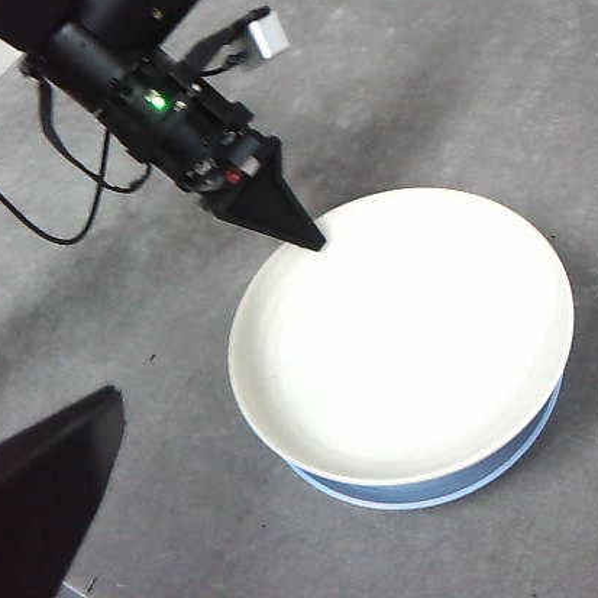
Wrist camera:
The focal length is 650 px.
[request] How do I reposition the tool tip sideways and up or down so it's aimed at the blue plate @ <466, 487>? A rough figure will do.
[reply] 56 mm to the right / 175 mm down
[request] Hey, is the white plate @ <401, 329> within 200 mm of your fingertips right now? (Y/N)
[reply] N
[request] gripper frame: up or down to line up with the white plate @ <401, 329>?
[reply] down
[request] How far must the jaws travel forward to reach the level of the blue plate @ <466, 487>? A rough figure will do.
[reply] approx. 177 mm
